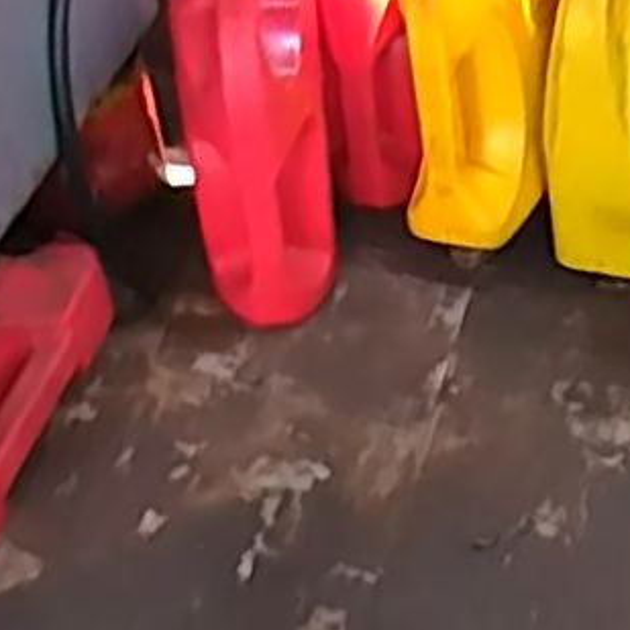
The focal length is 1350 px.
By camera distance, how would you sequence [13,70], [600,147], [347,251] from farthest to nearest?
[347,251] → [600,147] → [13,70]

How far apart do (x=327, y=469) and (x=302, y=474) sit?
0.064 feet

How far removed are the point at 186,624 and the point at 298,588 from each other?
0.278 feet

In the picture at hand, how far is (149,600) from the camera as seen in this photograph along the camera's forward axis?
966 millimetres

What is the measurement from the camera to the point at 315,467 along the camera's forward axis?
3.440 feet

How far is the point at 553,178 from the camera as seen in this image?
3.666ft

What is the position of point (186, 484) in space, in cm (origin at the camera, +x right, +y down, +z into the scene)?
(-10.0, 13.1, 104.5)

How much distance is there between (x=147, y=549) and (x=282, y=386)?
0.188 meters

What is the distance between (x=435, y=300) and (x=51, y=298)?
32.6 centimetres

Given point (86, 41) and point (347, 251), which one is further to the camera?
point (347, 251)

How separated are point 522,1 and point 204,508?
46.3cm

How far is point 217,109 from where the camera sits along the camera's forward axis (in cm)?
101.1

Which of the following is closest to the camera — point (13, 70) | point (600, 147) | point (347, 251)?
point (13, 70)

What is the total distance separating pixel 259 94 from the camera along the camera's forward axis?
993 mm

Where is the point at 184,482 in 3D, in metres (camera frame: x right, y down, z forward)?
(-0.101, 0.130, 1.046)

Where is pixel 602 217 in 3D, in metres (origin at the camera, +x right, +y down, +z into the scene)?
(0.235, -0.080, 1.108)

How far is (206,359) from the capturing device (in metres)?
1.136

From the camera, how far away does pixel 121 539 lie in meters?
1.010

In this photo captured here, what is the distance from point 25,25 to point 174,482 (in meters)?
0.353

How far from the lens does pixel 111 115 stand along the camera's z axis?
1164 millimetres

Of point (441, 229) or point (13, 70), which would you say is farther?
point (441, 229)

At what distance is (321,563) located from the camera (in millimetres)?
983
